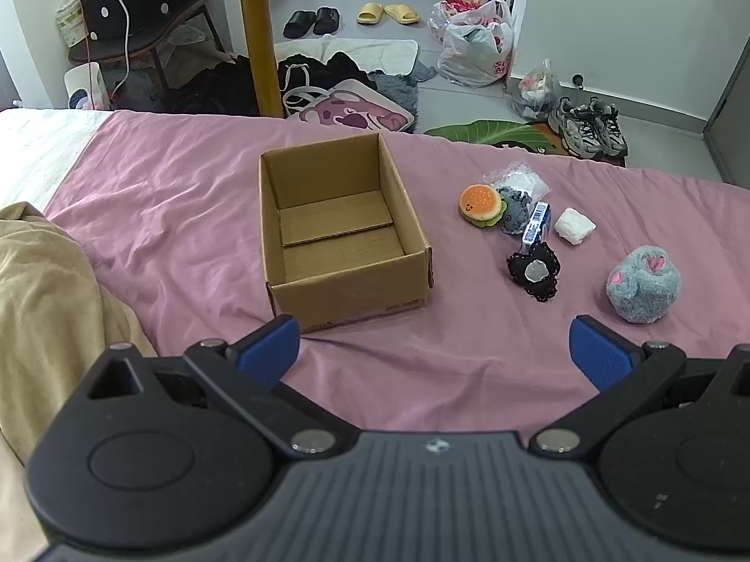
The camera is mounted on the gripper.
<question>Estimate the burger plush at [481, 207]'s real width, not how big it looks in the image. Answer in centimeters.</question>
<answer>Something like 5.9 cm.</answer>
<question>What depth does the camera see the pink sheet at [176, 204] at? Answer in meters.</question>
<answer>The depth is 0.503 m.</answer>
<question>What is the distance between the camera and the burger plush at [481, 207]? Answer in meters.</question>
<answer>Maybe 0.506 m.</answer>
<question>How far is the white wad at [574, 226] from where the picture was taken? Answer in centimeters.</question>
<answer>Roughly 50.7 cm from the viewpoint.</answer>
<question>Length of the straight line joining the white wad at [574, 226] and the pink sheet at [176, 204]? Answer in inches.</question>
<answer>I'd say 21.1 in.</answer>
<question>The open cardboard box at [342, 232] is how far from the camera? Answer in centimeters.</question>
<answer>Its depth is about 49.3 cm.</answer>
